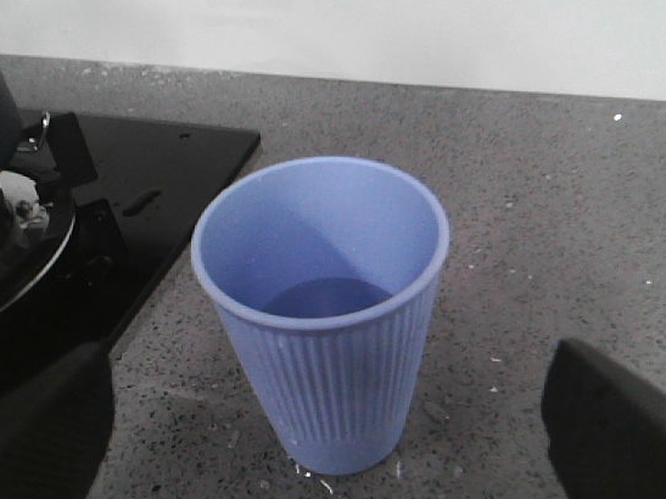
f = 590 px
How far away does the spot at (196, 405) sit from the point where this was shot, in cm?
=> 26.9
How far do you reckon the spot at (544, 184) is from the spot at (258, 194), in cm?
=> 21.9
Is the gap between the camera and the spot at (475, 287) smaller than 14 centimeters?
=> no
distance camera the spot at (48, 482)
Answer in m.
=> 0.093
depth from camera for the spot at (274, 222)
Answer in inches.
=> 8.9
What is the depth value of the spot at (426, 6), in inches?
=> 16.7
